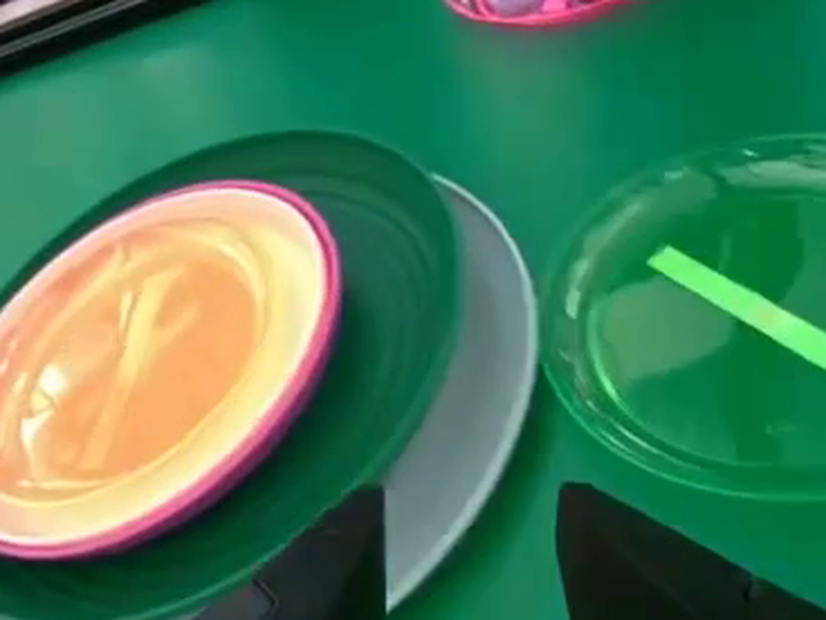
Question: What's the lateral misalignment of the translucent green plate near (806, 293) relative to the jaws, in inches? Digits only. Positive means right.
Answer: +5.2

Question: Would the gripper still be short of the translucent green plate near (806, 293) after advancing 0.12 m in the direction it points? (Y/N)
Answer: Y

